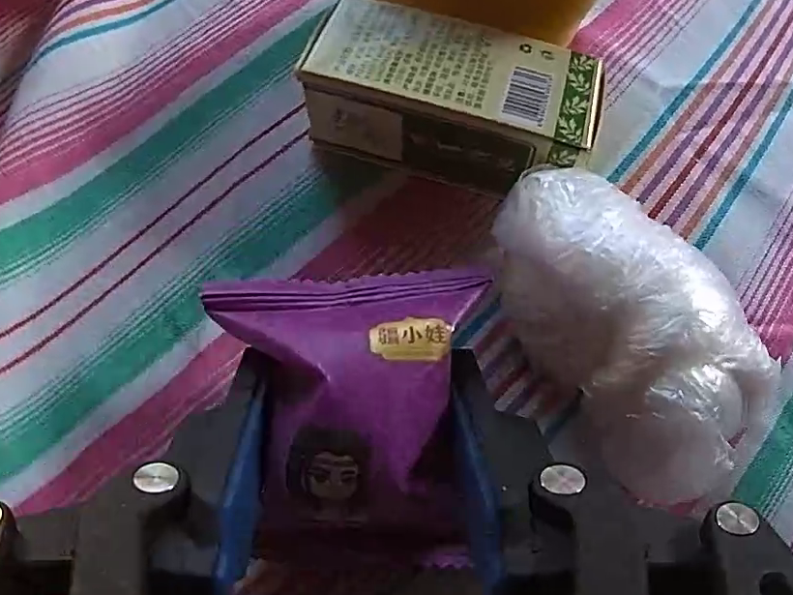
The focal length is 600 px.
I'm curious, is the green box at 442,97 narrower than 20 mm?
no
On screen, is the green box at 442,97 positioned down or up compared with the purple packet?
up
